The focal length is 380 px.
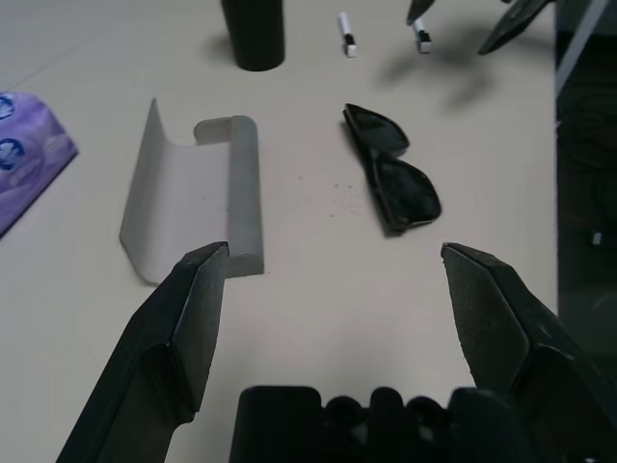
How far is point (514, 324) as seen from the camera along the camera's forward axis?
3.23 inches

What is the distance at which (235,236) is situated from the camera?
0.248m

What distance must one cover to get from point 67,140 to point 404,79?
33.5cm

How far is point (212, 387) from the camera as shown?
0.213 m

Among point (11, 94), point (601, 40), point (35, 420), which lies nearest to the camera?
point (35, 420)

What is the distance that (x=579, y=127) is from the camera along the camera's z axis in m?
1.507

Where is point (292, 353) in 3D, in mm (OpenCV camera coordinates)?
(-9, 72, 223)

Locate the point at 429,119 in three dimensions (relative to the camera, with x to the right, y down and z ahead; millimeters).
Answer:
(114, -105, 355)

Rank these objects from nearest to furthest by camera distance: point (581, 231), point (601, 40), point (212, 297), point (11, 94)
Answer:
1. point (212, 297)
2. point (11, 94)
3. point (581, 231)
4. point (601, 40)

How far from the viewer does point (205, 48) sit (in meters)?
0.473

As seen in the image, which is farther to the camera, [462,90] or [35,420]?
[462,90]

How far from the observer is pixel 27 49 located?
499 millimetres

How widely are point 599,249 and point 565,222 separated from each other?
0.126m

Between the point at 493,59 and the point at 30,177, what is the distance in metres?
0.469

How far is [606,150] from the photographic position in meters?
1.416

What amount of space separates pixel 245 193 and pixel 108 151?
168mm

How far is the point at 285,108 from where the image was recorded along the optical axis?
38.1cm

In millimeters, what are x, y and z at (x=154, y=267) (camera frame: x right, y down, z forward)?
(-108, 26, 264)

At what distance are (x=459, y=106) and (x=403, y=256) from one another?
191 mm

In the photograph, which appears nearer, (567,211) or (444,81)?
(444,81)

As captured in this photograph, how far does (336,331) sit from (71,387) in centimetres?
15.8

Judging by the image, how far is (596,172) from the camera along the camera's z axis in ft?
4.454

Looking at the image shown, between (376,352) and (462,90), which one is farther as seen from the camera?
(462,90)
